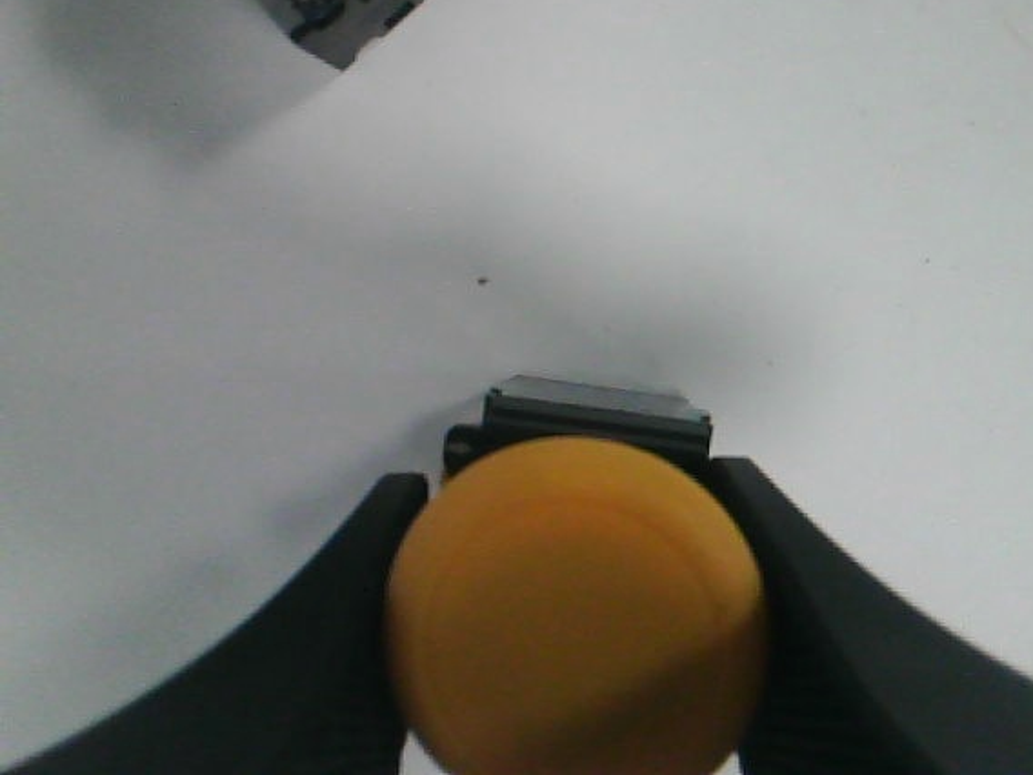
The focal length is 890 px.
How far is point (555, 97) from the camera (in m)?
0.16
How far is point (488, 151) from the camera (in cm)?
16.5
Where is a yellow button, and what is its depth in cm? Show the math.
Location: (575, 597)
Endpoints: (386, 606), (762, 606)
Span in pixels = 762 - 386 = 376 px
Actual span: about 3.8 cm
Depth = focal length * actual span / span in pixels = 890 * 3.8 / 376 = 9.0 cm
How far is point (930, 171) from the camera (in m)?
0.16
